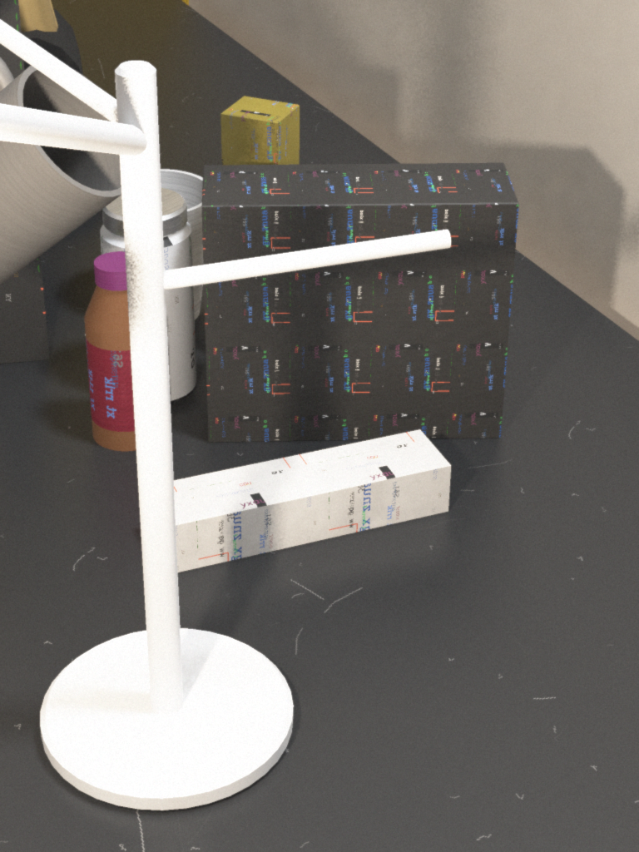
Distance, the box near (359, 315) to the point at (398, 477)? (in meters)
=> 0.116 metres
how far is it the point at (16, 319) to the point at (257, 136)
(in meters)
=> 0.224 metres
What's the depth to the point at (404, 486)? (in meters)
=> 1.007 metres
